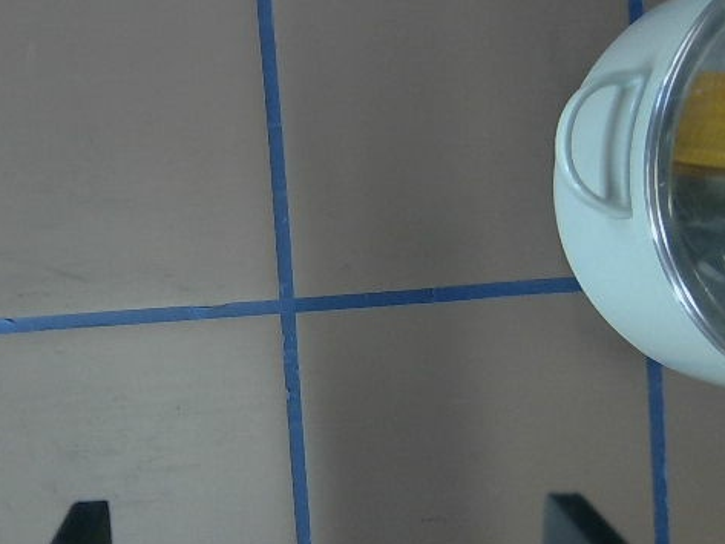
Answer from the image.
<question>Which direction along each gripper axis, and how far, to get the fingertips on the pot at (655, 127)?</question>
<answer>17.1 cm right, 10.1 cm up, 18.3 cm forward.</answer>
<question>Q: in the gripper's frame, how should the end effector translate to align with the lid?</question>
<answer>22.4 cm right, 8.9 cm up.</answer>
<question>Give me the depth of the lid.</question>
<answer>38.6 cm.</answer>
